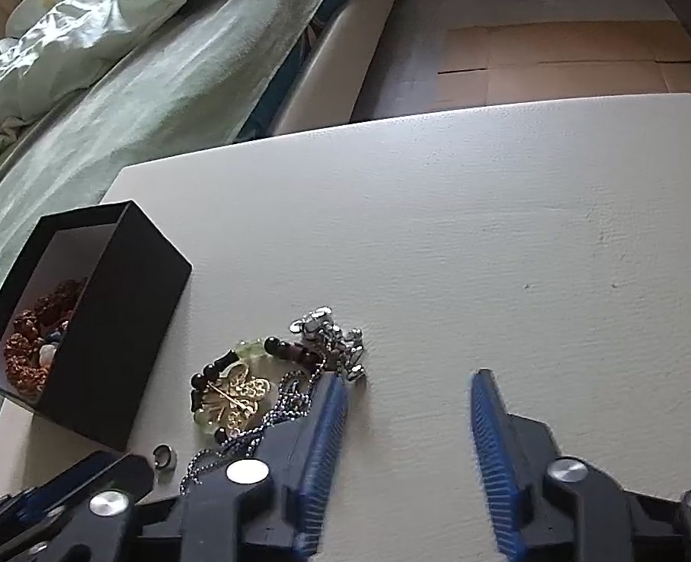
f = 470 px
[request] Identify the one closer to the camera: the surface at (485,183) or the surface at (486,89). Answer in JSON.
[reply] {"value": "surface at (485,183)"}
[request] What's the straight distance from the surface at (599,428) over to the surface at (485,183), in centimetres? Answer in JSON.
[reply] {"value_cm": 13.1}
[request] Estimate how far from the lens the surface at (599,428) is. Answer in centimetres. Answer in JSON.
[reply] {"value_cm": 13.9}
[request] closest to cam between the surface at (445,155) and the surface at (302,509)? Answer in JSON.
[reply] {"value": "surface at (302,509)"}
